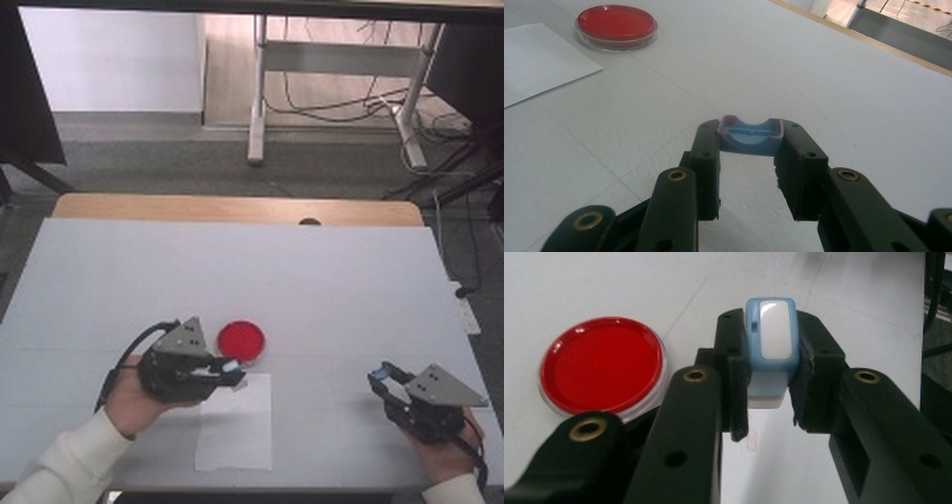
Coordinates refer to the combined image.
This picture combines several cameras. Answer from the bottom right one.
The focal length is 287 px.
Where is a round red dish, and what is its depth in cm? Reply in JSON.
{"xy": [600, 364], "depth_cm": 18.8}
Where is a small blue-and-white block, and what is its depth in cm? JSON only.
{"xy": [770, 340], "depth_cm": 9.5}
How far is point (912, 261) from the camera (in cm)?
31.7
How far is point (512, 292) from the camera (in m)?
0.228
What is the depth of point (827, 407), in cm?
8.9
